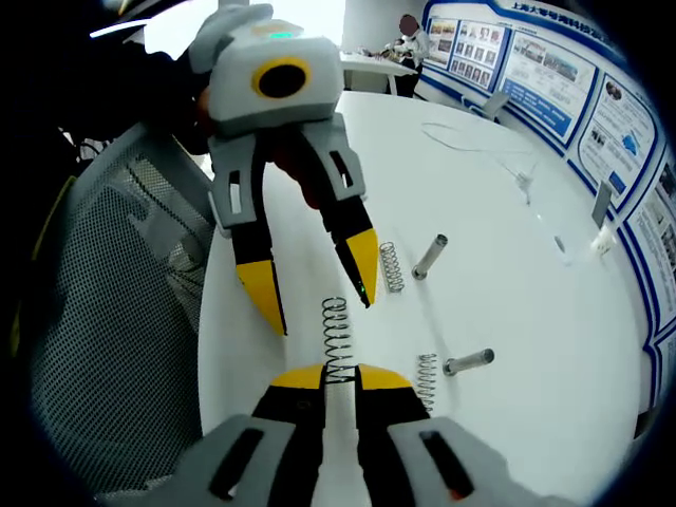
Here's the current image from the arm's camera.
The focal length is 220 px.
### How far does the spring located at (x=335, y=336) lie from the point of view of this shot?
17.9 cm.

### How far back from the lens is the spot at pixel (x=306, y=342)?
17.9 cm.

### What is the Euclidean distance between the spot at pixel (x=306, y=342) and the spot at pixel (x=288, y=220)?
14.2 cm.

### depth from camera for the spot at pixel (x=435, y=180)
32.7 cm.

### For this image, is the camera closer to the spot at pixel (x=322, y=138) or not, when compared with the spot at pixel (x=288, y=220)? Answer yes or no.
Yes.

